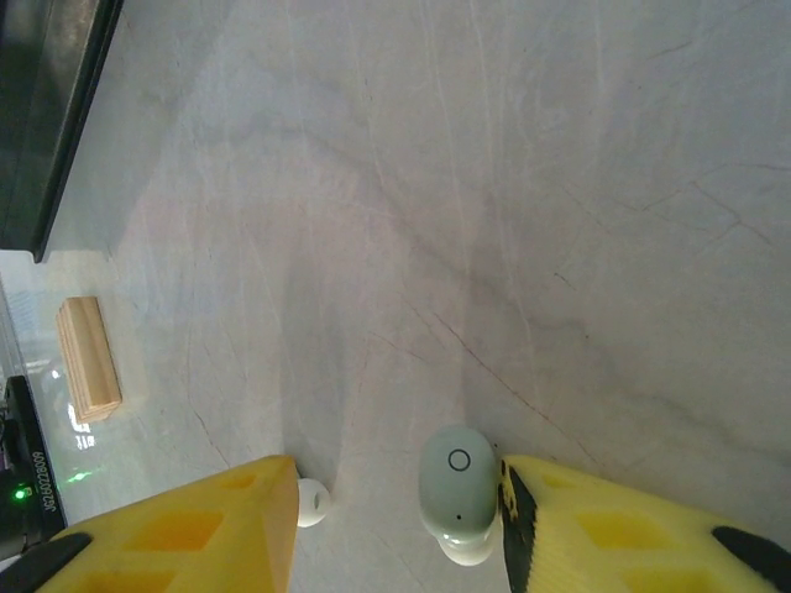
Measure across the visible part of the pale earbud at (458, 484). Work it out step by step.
Real span ≈ 3.0 cm
Edge pixels: (453, 561), (463, 426)
Span in the image = sqrt((463 - 453)^2 + (561 - 426)^2) = 135 px
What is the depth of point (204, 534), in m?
0.070
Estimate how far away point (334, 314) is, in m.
0.129
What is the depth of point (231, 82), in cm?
15.4
